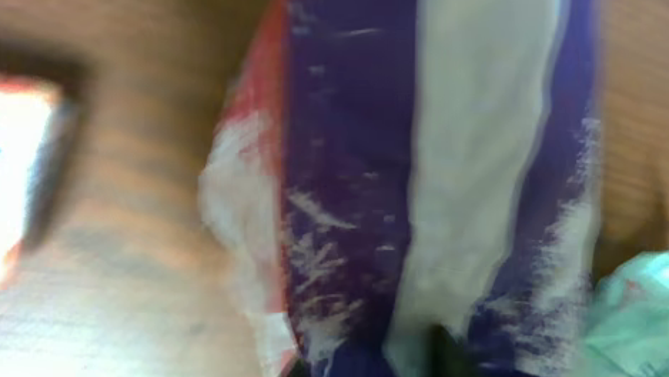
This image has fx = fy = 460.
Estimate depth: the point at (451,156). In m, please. 0.093 m
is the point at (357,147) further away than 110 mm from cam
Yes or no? No
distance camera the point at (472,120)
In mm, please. 96 mm
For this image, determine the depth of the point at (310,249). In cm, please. 7.9 cm
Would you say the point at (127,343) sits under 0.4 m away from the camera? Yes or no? Yes
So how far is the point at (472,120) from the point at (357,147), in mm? 28 mm
